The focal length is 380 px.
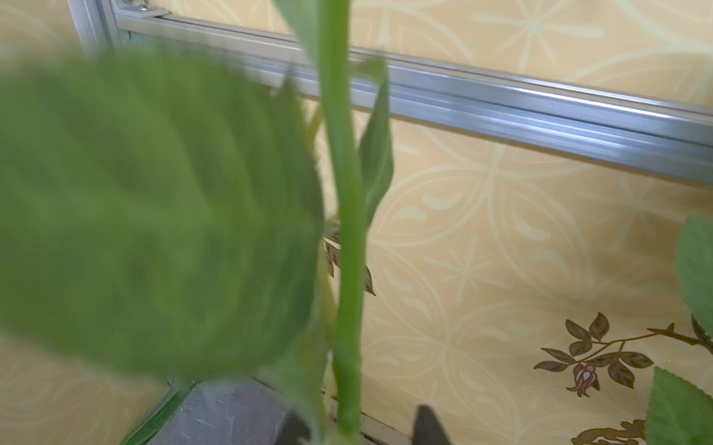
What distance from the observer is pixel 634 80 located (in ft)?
0.715

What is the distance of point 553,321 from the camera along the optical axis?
0.330 metres

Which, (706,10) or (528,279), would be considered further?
(528,279)

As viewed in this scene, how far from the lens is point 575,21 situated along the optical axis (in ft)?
0.705

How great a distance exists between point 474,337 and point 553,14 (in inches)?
10.47

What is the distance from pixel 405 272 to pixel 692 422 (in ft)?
0.761

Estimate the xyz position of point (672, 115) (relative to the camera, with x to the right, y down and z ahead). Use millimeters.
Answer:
(178, -57, 215)

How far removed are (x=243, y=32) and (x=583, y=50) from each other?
0.239 meters

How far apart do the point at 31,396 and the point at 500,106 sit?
46.5 centimetres

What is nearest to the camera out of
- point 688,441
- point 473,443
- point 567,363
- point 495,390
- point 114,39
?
point 688,441

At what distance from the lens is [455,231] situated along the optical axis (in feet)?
1.065

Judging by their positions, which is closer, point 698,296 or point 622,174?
point 698,296

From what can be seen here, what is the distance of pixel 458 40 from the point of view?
244mm

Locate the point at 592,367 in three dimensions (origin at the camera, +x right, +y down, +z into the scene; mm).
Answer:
(204, 117, 337)

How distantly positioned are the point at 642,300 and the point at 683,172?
10.9 centimetres

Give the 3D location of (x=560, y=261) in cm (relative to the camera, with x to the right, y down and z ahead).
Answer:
(15.9, 2.8, 30.2)

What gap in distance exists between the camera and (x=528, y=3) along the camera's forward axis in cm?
22.0

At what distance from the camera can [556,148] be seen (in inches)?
9.49

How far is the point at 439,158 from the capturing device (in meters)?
0.297

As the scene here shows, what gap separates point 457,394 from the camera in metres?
0.422

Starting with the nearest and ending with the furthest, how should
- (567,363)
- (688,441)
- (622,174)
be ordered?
1. (688,441)
2. (622,174)
3. (567,363)

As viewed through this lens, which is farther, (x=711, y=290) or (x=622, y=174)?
(x=622, y=174)

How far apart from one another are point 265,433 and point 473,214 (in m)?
0.360
